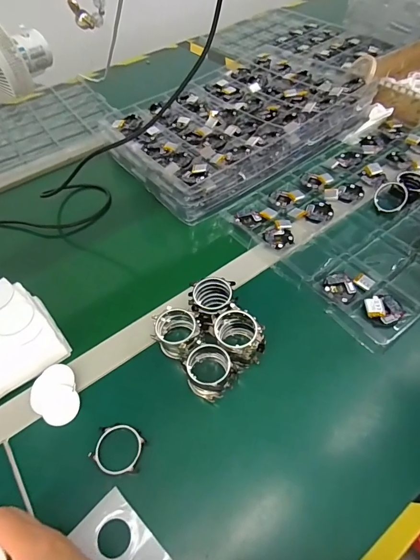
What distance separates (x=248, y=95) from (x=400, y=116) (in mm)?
293

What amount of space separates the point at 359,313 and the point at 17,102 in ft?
2.891

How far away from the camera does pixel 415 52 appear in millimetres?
795

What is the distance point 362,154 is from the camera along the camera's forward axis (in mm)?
632

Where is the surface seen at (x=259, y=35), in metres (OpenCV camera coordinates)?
(0.136, -0.676, 0.994)

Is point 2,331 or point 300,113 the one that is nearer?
point 2,331

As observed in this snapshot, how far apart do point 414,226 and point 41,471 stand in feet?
1.931

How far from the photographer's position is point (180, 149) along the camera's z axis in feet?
2.024

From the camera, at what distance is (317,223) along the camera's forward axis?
529mm

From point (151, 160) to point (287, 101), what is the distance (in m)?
0.291

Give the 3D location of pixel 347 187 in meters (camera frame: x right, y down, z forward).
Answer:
(0.222, -0.149, 0.581)

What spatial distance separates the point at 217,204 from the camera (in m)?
0.584

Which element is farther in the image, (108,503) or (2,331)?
(2,331)

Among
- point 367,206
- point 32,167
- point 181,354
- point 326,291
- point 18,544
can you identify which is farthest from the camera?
point 32,167

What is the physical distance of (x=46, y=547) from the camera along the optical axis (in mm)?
256

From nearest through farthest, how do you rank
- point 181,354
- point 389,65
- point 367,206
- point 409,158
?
point 181,354, point 367,206, point 409,158, point 389,65

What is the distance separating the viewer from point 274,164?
1.998 feet

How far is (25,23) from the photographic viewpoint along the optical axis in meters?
1.011

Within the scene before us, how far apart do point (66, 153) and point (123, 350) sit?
0.463 meters

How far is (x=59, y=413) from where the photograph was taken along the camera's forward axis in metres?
0.387

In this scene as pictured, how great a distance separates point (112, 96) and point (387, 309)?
2.530 feet

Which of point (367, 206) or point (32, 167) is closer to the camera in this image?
point (367, 206)

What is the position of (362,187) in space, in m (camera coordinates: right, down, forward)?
(0.244, -0.148, 0.577)
